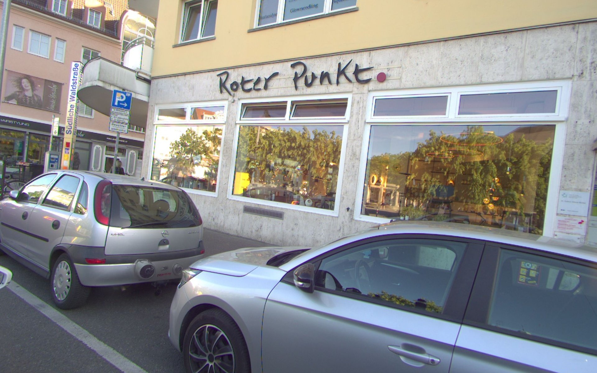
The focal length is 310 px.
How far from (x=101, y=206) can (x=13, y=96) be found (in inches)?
1006

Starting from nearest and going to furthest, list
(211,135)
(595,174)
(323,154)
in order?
(595,174), (323,154), (211,135)

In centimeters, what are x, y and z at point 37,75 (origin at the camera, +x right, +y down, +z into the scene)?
(-1844, -805, 2157)

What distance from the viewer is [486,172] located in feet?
47.6

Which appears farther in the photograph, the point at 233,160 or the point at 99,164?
the point at 99,164

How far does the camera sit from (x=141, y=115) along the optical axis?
12649 mm

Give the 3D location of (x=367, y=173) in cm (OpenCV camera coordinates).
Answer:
(144, -44, 651)

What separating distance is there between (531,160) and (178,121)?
37.0ft

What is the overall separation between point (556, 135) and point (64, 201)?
26.9 ft

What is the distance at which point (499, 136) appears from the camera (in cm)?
623

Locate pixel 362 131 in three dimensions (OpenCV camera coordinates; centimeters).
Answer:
(131, -128, 642)

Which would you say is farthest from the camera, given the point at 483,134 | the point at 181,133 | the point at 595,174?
the point at 181,133

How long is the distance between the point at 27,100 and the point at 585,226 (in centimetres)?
2938

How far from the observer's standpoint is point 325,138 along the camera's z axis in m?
12.3

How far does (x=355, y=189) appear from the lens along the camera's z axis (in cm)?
643

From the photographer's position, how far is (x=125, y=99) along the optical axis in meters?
7.55

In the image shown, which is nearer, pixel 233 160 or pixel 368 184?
pixel 368 184

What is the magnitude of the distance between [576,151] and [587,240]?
4.21 ft

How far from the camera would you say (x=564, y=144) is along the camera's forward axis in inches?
189

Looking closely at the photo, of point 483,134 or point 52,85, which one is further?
point 52,85

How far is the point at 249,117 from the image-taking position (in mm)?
8585

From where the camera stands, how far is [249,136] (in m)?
8.69

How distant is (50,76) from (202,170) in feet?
69.4
